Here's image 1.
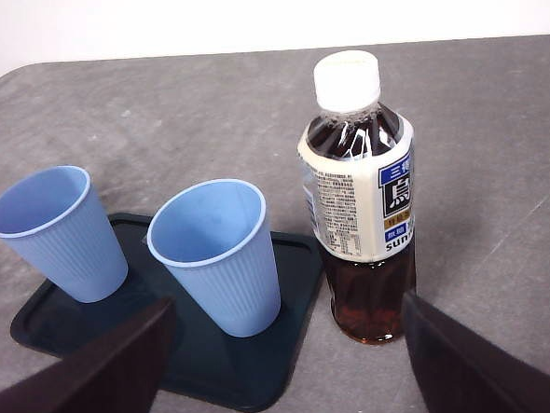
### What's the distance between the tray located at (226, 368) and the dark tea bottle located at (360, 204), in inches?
7.0 inches

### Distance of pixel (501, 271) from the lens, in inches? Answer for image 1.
13.0 inches

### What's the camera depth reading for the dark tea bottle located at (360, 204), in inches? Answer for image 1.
8.4 inches

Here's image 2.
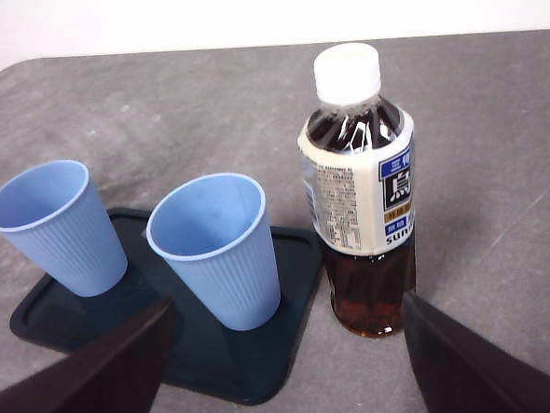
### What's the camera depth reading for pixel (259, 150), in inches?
20.0 inches

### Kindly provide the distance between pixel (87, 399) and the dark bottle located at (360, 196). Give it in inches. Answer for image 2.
6.3 inches

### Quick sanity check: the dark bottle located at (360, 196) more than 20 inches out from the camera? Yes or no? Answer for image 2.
No

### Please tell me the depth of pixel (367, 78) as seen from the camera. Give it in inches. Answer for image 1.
7.4 inches

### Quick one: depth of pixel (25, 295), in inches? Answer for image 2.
16.3 inches

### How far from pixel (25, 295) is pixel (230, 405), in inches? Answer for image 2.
9.6 inches

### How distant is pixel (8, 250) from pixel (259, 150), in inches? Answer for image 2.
11.7 inches

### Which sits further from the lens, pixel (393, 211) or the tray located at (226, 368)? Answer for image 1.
The tray located at (226, 368)

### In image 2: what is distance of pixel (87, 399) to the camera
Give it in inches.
3.1 inches

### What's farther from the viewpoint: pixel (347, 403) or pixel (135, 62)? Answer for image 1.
Pixel (135, 62)

